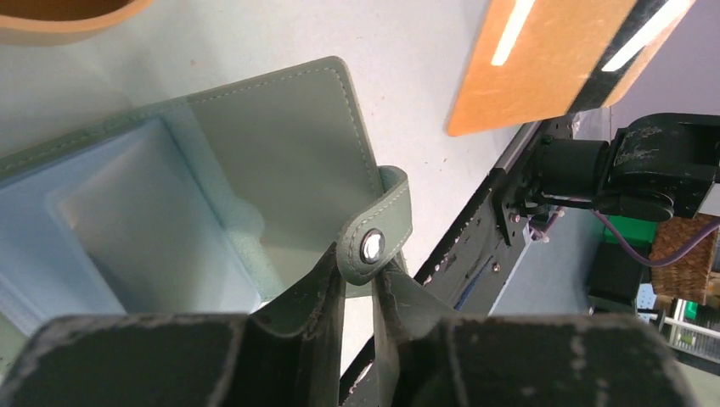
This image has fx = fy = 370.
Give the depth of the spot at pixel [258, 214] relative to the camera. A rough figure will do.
The depth of the spot at pixel [258, 214] is 15 centimeters.
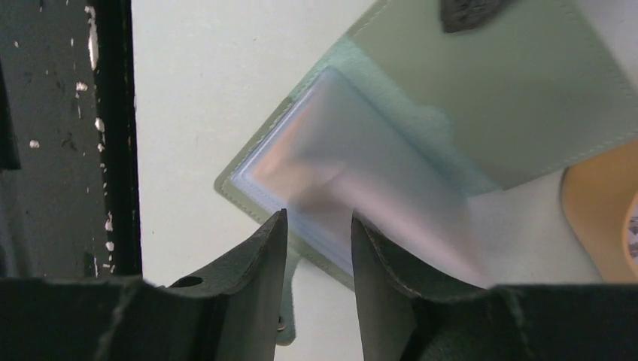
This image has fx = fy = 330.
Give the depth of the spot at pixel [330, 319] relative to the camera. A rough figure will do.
The depth of the spot at pixel [330, 319] is 20 centimeters.
